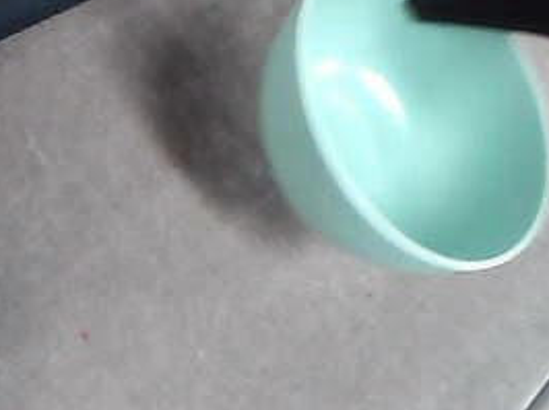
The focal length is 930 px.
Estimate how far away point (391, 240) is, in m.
0.309
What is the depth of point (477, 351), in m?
0.421
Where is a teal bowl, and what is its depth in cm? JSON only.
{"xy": [405, 126], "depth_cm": 39.7}
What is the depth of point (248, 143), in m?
0.399
